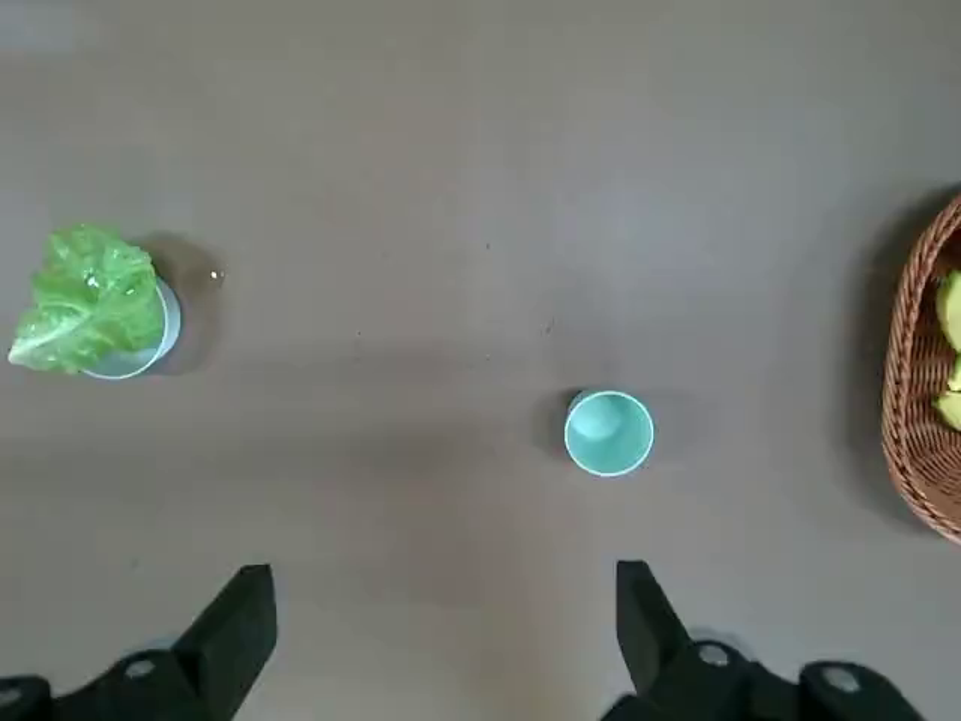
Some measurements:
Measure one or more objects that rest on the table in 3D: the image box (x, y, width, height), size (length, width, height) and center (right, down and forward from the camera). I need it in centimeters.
turquoise cup: [565, 391, 90, 87]; [7.7, 7.2, 6.0]; [12.0, 6.8, 56.5] cm
white cup: [81, 278, 101, 104]; [11.5, 4.9, 4.8]; [-33.0, -2.0, 58.5] cm

